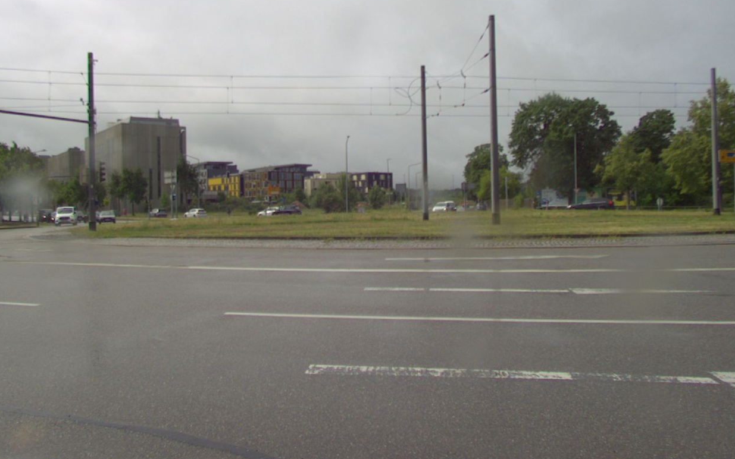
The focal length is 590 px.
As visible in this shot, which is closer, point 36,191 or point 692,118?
point 692,118

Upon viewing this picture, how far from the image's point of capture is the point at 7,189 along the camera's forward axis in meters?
70.7

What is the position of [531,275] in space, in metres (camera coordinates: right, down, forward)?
(2.73, 0.74, 10.38)

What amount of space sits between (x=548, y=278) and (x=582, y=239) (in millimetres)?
7062

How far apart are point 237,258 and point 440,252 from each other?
16.3 feet

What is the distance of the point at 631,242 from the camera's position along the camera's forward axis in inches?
630

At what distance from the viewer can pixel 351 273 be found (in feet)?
36.1

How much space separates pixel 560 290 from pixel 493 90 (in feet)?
58.8

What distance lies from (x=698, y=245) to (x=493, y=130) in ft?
36.2

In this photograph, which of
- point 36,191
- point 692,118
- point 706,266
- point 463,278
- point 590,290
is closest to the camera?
point 590,290

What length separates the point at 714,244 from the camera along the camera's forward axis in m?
15.8

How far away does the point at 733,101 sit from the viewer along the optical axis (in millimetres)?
62744

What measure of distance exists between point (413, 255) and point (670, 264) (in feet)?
16.7

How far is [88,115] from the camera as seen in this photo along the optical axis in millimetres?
26119

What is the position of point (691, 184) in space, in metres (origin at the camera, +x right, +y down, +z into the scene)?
(33.42, -4.63, 64.89)

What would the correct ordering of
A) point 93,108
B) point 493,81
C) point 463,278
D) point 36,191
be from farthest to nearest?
point 36,191 > point 93,108 > point 493,81 > point 463,278

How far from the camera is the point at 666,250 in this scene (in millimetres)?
14740

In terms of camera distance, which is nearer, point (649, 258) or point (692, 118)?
point (649, 258)

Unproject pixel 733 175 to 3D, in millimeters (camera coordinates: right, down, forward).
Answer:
(34987, -5207, 60446)

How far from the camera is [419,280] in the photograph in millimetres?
9953

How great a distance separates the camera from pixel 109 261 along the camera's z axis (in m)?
14.0

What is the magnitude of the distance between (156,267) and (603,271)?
29.4 ft
